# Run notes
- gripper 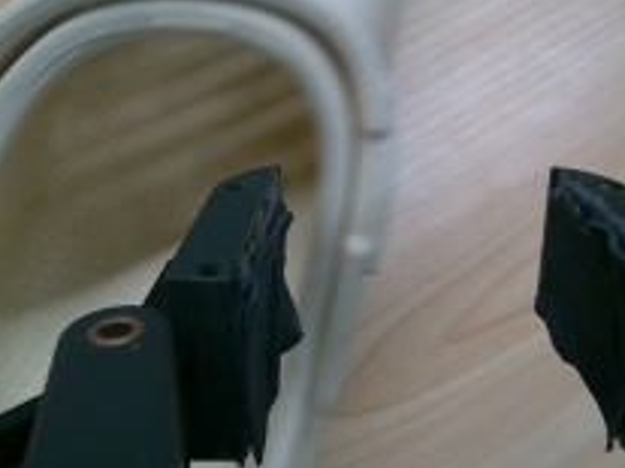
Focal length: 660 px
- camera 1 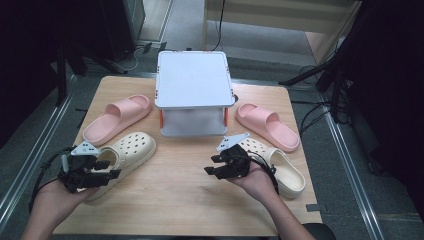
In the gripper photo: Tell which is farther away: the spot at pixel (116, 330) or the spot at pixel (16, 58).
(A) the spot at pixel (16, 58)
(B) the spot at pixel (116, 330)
(A)
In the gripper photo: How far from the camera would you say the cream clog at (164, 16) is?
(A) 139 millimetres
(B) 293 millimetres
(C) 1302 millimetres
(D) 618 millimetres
(A)
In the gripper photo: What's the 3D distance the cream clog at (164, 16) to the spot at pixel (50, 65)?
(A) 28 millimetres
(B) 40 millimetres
(A)
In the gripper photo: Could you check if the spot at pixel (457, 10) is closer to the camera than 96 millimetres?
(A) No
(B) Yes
(A)
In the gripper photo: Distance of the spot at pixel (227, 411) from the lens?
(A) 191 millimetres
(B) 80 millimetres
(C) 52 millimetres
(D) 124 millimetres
(B)
